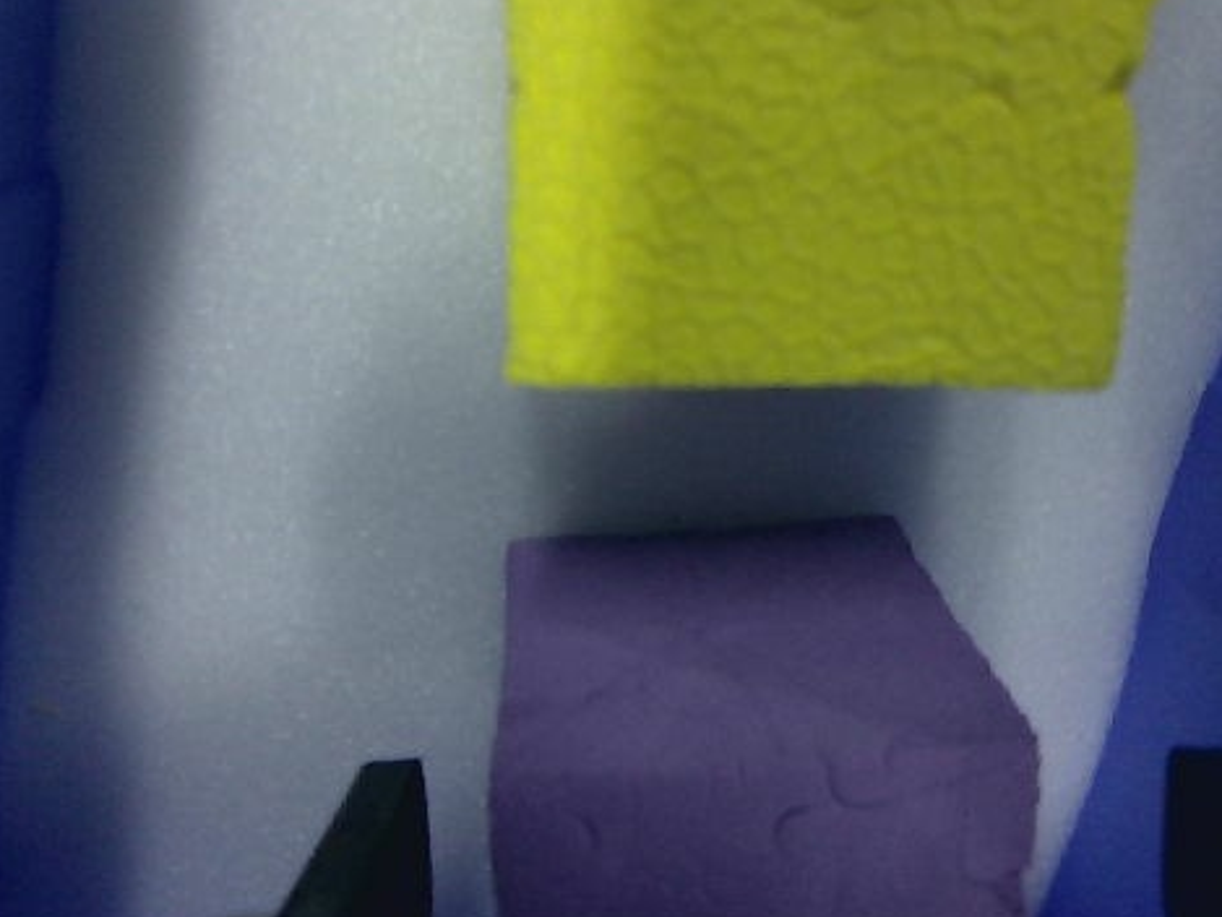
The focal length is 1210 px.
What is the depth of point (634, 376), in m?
0.106
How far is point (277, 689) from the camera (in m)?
0.177
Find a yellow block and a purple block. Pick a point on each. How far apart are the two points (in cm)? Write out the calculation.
Yellow block: pixel (822, 48), depth ~ 10.2 cm
Purple block: pixel (764, 754), depth ~ 12.5 cm
Offset across the image ~ 6.8 cm
Depth offset = 12.5 - 10.2 = 2.3 cm
Straight-line distance = sqrt(offset across the image**2 + depth offset**2) = sqrt(6.8**2 + 2.3**2) = 7.2 cm
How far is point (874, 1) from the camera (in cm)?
10.2
